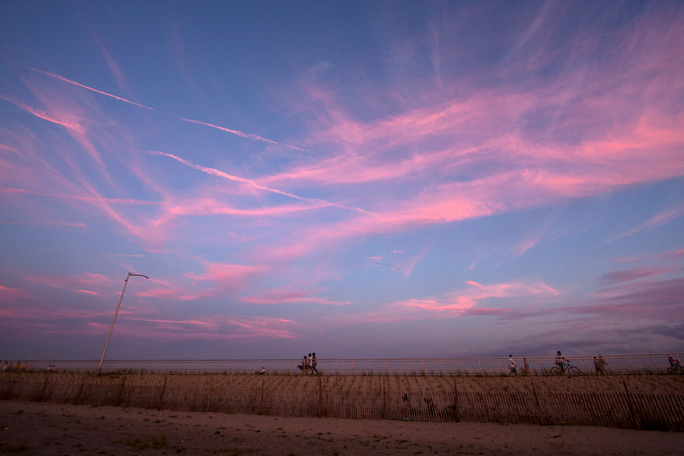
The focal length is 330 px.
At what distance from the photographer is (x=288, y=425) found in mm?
20969

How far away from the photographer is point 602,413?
19.5 m

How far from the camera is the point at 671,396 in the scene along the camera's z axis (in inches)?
744

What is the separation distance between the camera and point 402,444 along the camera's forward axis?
1664 centimetres

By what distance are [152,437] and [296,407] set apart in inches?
393

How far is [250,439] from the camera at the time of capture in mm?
17141

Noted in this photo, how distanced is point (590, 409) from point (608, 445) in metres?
3.88

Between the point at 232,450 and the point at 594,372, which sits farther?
the point at 594,372

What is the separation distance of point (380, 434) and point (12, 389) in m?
33.7

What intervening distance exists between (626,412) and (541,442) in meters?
6.72

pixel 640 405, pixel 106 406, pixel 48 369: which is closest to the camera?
pixel 640 405

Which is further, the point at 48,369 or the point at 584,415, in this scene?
the point at 48,369

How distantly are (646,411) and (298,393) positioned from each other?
24270 millimetres

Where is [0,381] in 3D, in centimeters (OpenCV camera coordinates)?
(-3236, 1455, 3117)

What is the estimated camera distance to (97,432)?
56.0ft

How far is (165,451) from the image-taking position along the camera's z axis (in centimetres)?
1393

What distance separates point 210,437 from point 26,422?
1096 centimetres

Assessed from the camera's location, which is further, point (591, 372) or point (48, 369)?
point (48, 369)

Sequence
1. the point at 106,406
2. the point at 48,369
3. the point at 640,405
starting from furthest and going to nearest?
the point at 48,369 → the point at 106,406 → the point at 640,405

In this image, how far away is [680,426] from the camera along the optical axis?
18.0 metres

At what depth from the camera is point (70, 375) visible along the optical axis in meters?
42.6

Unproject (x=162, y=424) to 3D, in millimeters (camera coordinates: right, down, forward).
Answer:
(-11006, 12005, 20094)

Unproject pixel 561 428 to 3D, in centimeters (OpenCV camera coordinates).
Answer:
(1287, 1173, 1927)
